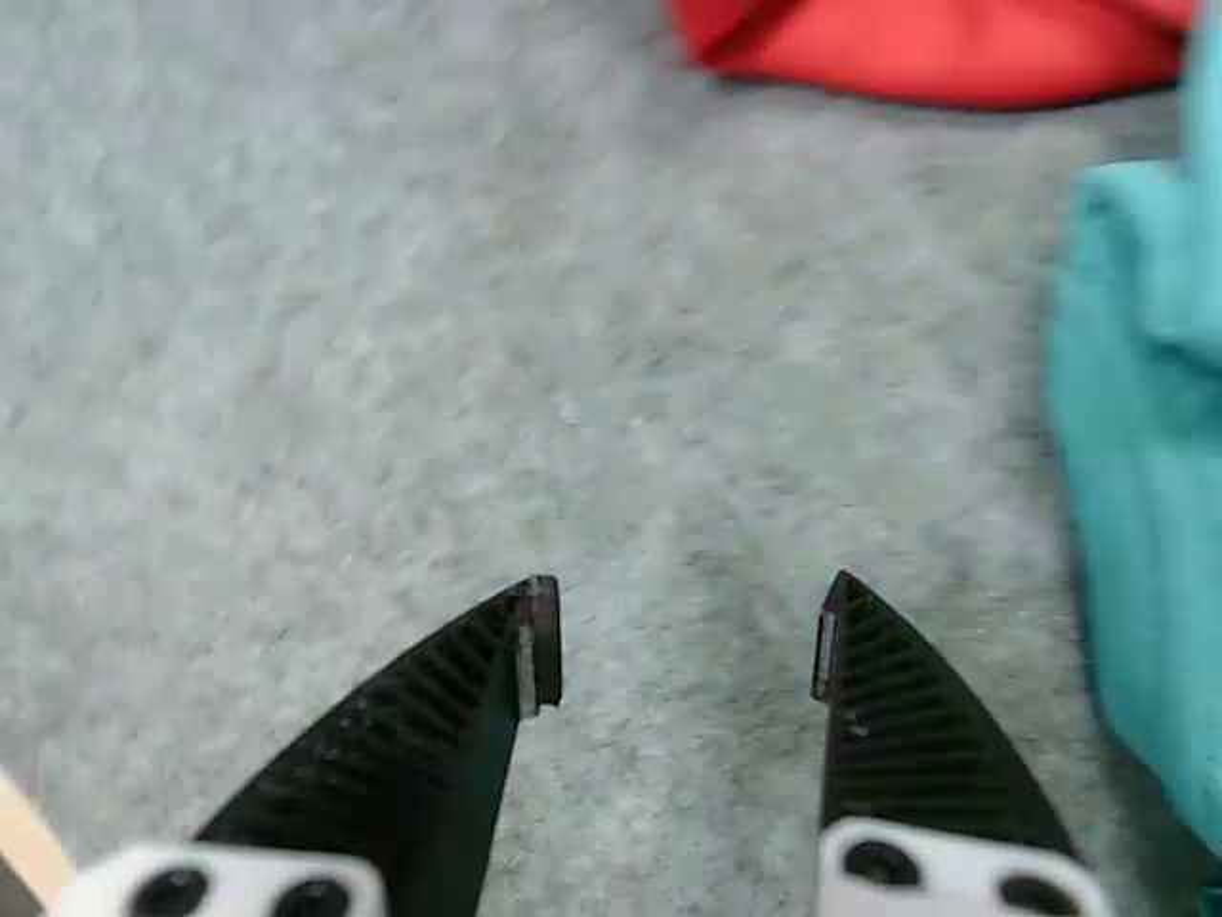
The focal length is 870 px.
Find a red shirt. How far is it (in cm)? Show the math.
Pixel: (934, 48)
Edge pixels: (688, 55), (1182, 55)
Size in the image = 1182 − 688 = 494 px
Physical size ≈ 8.7 cm
Distance = focal length × physical size / size in the image = 870 × 8.7 / 494 = 15.3 cm
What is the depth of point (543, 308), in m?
0.171
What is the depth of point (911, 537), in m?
0.168
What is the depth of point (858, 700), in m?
0.102
